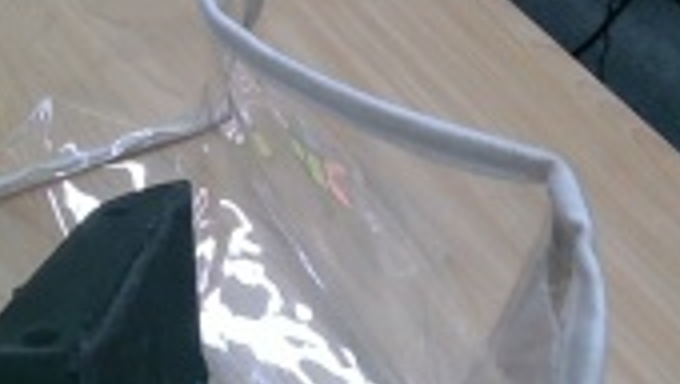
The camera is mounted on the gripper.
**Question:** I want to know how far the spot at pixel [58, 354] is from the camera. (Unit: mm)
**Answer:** 67 mm

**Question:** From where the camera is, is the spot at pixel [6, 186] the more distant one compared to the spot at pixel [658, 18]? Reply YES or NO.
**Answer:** NO

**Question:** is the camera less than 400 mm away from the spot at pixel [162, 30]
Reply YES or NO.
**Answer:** NO

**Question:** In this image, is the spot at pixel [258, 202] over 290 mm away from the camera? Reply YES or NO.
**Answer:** YES

